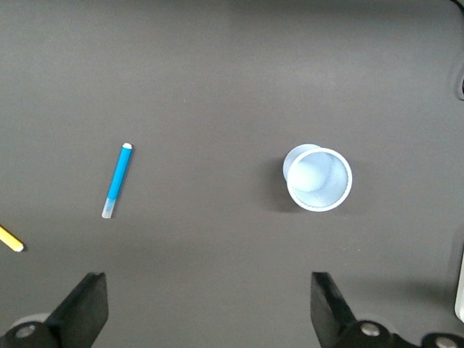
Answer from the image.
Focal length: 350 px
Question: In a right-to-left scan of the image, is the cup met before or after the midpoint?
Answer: Before

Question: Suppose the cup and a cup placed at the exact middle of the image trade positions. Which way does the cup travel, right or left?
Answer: Left

